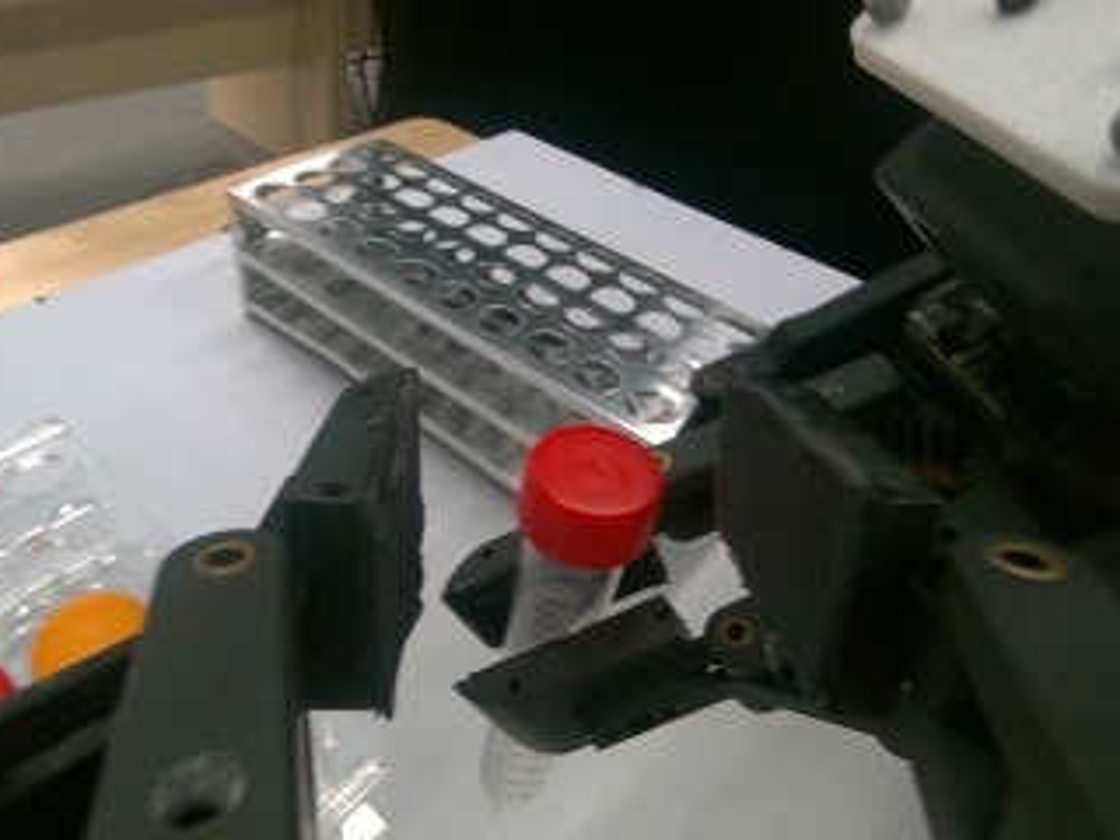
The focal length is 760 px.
Measured across, the red screw cap near (593, 481) comes to 2 cm.
Relative to the camera, the red screw cap near (593, 481) sits at a depth of 11 cm.
